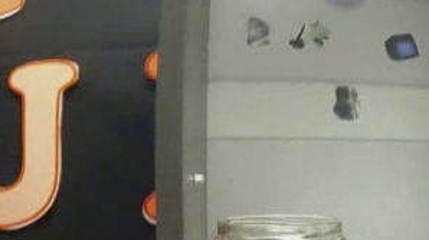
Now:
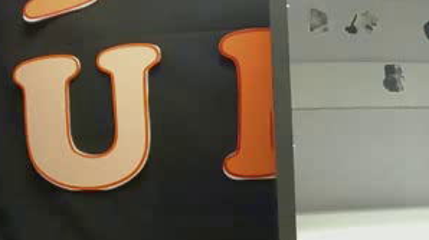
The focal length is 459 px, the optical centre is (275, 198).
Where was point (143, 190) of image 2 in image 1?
[51, 231]
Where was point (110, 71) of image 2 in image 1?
[22, 91]
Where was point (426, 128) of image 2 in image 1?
[384, 165]
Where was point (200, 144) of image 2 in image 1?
[116, 179]
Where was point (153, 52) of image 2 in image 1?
[70, 70]
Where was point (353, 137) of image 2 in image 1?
[296, 174]
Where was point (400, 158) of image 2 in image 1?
[352, 200]
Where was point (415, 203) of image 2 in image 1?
out of view
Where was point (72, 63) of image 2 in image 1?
out of view
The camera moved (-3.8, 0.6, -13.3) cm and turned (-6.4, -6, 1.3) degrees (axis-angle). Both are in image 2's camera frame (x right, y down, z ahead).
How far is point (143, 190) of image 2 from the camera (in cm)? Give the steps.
In image 1: (51, 231)
Lens distortion: too large to triangulate
Estimated depth ≈ 86.1 cm
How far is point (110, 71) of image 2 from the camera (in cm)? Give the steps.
In image 1: (22, 91)
Lens distortion: too large to triangulate
Estimated depth ≈ 82.7 cm
